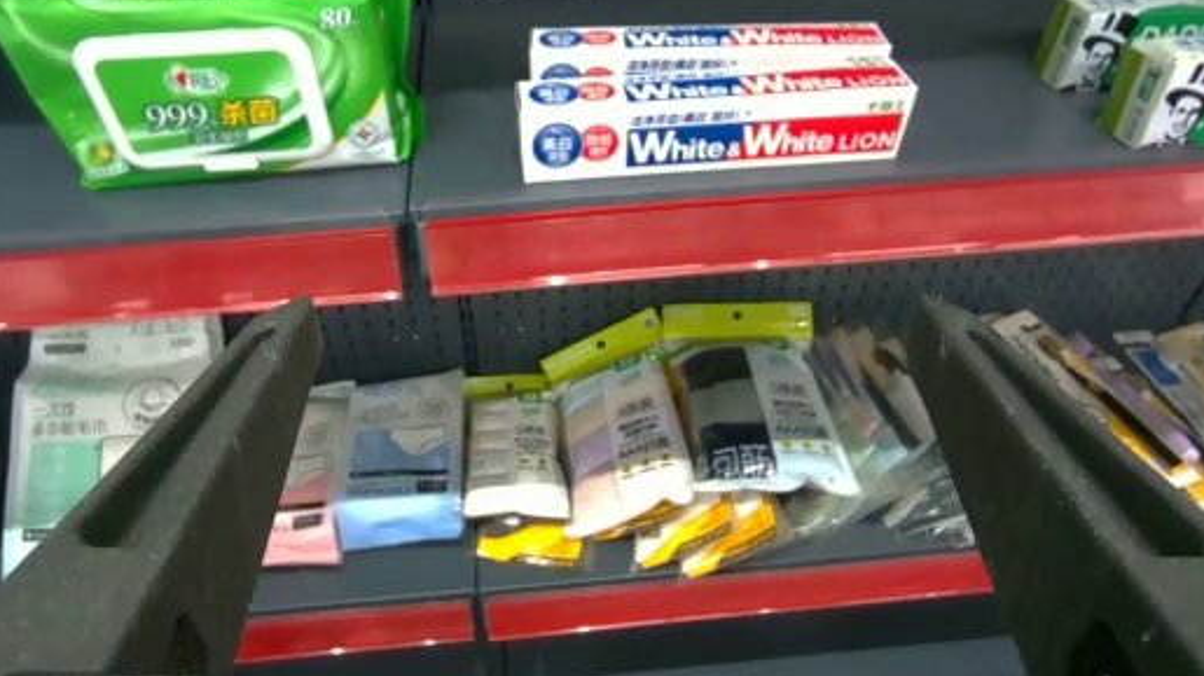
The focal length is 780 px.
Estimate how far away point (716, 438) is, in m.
0.704
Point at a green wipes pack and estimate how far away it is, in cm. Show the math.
Location: (211, 69)
Edges: (22, 81), (404, 55)
Span in pixels = sqrt((404 - 22)**2 + (81 - 55)**2) = 383 px
Real span ~ 19.1 cm
Distance from the camera = focal length * real span / span in pixels = 780 * 19.1 / 383 = 38.9 cm
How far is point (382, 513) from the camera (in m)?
0.727
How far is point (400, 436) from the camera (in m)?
0.778
